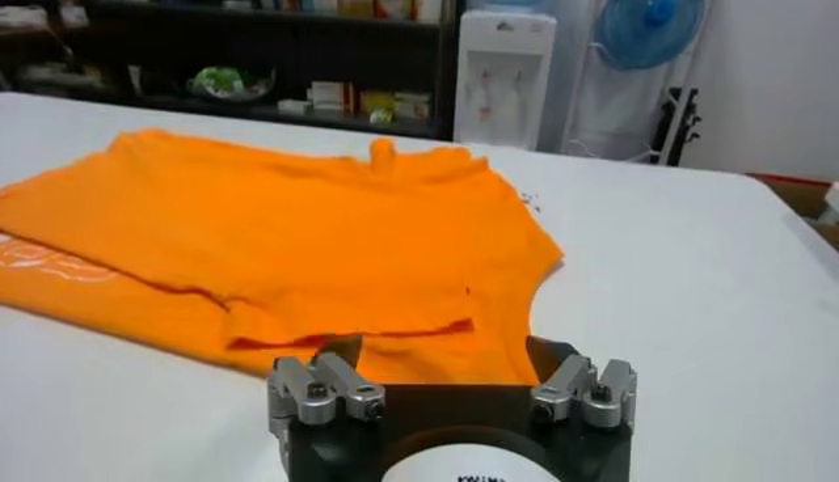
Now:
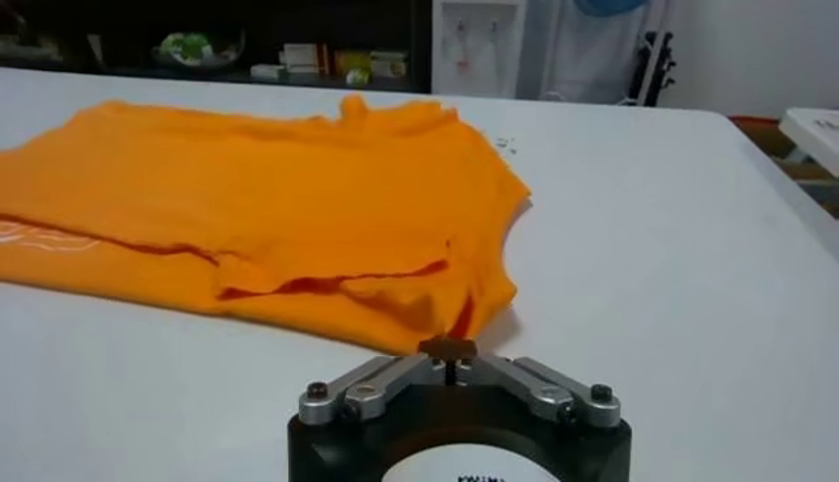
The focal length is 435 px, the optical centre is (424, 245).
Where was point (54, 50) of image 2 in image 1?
[97, 77]
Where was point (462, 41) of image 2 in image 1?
[485, 87]
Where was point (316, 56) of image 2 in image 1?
[342, 95]
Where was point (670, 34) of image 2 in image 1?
[695, 91]
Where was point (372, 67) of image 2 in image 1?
[396, 108]
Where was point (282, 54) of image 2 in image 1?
[309, 91]
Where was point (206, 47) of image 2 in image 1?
[237, 82]
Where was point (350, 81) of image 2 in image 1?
[374, 121]
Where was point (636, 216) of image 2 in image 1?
[673, 290]
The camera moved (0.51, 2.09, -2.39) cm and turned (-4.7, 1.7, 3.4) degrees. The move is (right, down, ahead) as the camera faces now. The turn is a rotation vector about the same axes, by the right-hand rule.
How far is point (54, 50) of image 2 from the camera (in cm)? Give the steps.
In image 1: (97, 77)
Lens distortion: small
Corrected for the turn = (97, 77) rotated by (4.7, -1.7, -3.4) degrees = (53, 52)
Parallax in y = 52 − 50 = 2 px, too small to triangulate
Depth by eye ≈ 196.4 cm
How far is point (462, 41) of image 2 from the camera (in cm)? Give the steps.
In image 1: (485, 87)
Lens distortion: small
Corrected for the turn = (485, 87) rotated by (4.7, -1.7, -3.4) degrees = (463, 43)
Parallax in y = 43 − 41 = 2 px, too small to triangulate
Depth by eye ≈ 142.5 cm
